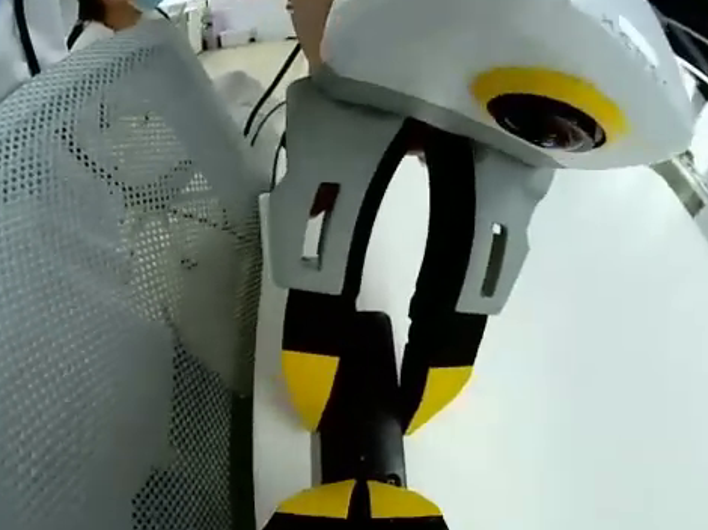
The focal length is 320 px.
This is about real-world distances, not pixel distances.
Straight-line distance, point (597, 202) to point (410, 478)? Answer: 424 mm.
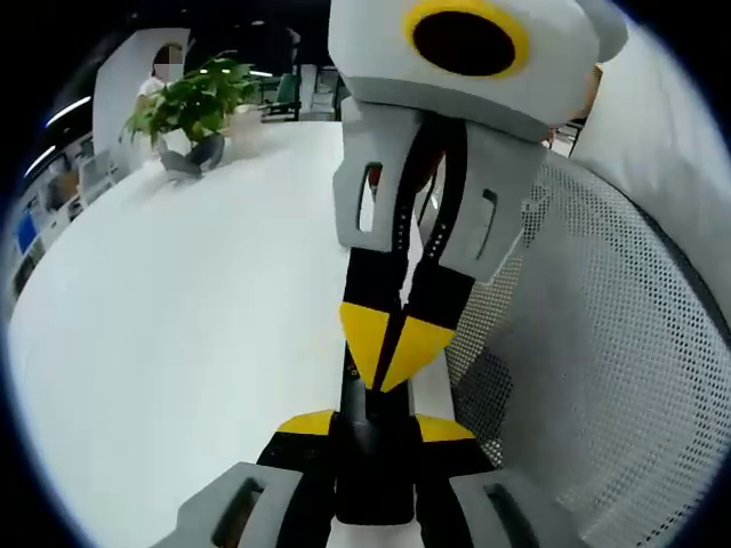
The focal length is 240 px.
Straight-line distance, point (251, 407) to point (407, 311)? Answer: 113 mm.
